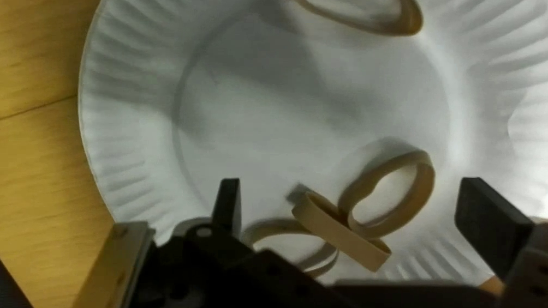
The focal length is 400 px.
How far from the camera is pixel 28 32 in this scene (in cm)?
20.3

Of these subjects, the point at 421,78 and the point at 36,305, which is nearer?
the point at 421,78

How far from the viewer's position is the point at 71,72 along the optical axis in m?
0.208

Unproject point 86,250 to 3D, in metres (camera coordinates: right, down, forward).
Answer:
(-0.119, 0.061, 0.257)

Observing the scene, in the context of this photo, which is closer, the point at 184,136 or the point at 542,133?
the point at 542,133

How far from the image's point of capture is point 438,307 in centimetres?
8.8

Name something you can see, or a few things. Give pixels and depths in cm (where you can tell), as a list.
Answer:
- single band (410, 18)
- white paper plate (120, 133): 20.6 cm

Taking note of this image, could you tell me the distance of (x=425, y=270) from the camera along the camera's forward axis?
0.694ft

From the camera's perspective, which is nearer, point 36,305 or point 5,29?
point 5,29

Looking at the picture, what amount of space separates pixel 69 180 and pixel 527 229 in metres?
0.228

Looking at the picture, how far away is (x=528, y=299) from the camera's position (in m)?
0.081

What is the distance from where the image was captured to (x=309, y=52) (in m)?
0.182

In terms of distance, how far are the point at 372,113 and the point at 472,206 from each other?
6.2cm

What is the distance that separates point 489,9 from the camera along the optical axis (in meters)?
0.159

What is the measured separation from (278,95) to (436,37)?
0.243 ft

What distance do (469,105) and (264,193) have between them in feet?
0.356

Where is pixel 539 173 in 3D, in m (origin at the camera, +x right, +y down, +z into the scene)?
(0.122, 0.009, 0.183)

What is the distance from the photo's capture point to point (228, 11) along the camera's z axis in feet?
0.586
